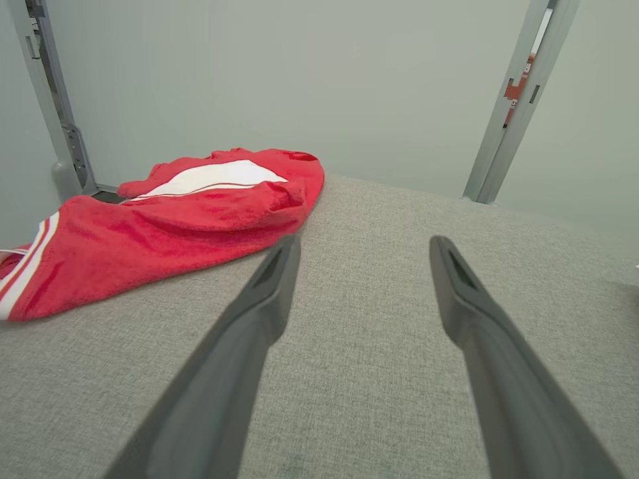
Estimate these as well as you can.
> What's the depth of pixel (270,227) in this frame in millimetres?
About 281 millimeters.
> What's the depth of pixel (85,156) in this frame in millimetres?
About 886 millimeters.
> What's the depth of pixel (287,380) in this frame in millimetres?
About 199 millimeters.
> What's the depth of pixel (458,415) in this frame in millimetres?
About 184 millimeters.
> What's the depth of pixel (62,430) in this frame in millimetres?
About 175 millimeters.
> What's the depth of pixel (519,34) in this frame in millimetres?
About 530 millimeters.
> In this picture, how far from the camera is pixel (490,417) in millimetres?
About 60 millimeters.
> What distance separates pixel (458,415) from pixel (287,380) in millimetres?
About 103 millimeters.
